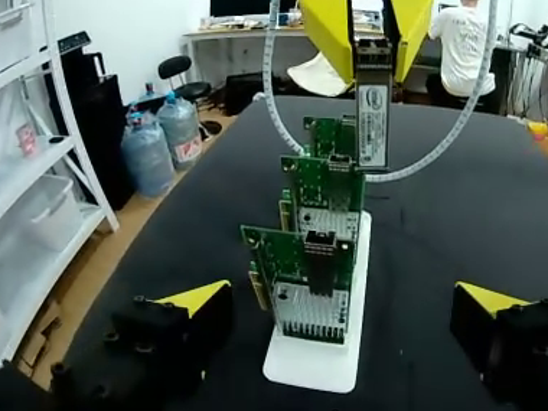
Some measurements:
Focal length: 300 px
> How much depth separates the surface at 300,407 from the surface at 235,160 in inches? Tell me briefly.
The front-to-back separation from the surface at 300,407 back to the surface at 235,160 is 12.0 in.
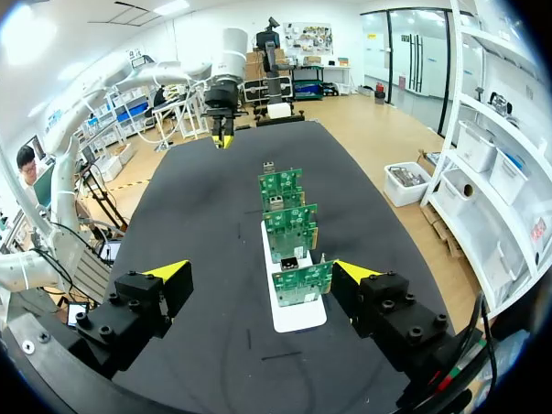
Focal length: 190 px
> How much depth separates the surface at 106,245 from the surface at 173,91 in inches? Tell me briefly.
The front-to-back separation from the surface at 106,245 back to the surface at 173,91 is 31.9 in.
